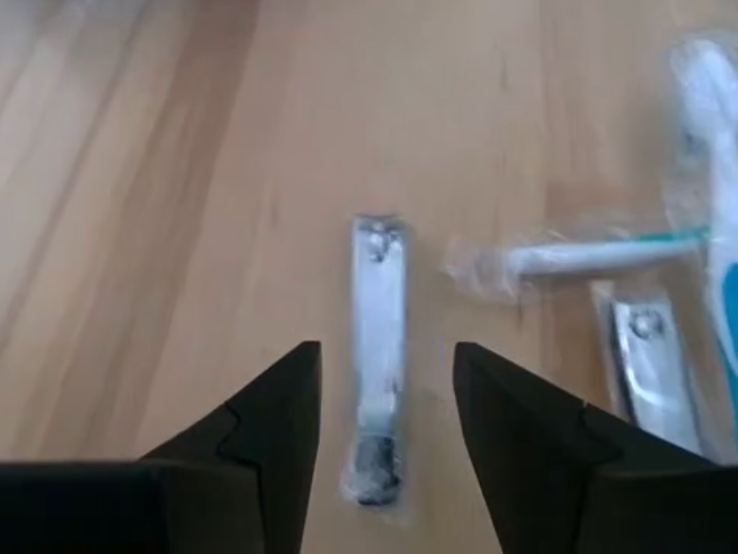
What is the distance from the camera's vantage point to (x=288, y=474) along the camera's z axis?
73 mm

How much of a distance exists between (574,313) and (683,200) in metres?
0.055

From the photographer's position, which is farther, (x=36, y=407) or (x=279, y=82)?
(x=279, y=82)

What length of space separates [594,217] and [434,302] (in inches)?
2.31

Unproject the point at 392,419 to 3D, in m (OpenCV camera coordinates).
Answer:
(0.006, 0.037, 0.131)

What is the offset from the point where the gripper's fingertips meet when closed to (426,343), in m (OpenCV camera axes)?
(0.011, -0.001, 0.033)

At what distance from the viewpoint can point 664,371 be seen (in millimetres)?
129

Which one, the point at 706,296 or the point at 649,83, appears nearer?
the point at 706,296

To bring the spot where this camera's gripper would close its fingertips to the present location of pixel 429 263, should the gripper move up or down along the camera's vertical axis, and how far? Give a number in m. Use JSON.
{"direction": "up", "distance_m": 0.024}

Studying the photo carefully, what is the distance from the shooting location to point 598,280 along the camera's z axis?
0.150 meters

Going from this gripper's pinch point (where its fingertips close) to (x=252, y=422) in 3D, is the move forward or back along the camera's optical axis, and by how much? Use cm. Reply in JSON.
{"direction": "back", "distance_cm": 4.1}

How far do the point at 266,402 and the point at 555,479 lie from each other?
4.2 cm

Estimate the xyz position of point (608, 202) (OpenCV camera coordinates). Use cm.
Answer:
(7.6, -2.4, 16.1)

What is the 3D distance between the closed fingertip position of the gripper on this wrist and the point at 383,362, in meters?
0.026

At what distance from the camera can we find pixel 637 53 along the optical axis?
18.8 cm

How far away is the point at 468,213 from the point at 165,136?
0.359 feet

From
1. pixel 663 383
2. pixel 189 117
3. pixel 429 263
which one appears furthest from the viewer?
pixel 189 117

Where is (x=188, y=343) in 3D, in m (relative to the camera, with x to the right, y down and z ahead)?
(-0.053, 0.020, 0.143)

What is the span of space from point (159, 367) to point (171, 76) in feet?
0.373

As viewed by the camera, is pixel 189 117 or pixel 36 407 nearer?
pixel 36 407

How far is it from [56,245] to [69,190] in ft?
0.070

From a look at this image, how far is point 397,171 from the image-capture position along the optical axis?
167 mm

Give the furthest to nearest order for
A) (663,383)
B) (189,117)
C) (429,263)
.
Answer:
(189,117), (429,263), (663,383)

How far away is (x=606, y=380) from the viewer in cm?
13.8

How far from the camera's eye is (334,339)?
0.143 metres

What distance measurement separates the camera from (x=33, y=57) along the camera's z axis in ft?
0.630

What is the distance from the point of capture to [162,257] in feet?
0.507
